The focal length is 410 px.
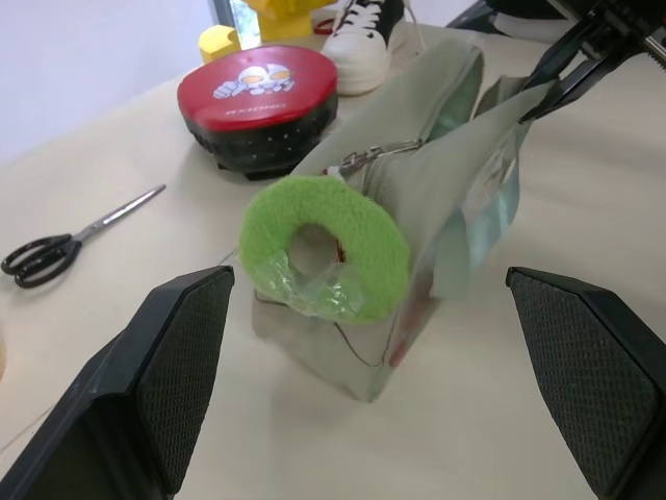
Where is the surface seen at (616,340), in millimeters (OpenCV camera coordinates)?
(46, 14, 65)

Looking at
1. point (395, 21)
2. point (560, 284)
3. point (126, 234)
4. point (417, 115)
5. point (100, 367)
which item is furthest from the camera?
point (395, 21)

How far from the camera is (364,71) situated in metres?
0.544

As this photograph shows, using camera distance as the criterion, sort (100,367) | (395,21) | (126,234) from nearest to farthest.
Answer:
1. (100,367)
2. (126,234)
3. (395,21)

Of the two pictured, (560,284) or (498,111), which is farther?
(498,111)

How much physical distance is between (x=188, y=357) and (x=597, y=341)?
0.071 m

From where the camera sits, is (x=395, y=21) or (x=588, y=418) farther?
(x=395, y=21)

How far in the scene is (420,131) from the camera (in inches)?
9.31

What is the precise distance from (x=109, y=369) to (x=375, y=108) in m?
0.209

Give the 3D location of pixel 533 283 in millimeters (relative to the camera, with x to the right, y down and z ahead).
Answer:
(45, 7, 92)

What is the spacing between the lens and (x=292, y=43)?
0.720m

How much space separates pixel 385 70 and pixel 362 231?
481 mm

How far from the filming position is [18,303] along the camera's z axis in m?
0.358

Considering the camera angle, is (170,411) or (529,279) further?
(529,279)

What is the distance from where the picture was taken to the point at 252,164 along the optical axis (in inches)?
16.28

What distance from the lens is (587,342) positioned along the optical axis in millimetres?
72

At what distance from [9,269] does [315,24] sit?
2.052ft

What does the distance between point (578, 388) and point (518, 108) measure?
0.193 m

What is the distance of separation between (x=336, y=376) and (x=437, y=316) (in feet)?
0.297

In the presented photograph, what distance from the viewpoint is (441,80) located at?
9.60 inches

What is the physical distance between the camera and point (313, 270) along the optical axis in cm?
18.3

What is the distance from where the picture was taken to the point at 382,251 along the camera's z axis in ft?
0.550

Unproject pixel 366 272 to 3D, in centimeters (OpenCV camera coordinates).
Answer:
(1.4, 0.8, 16.9)
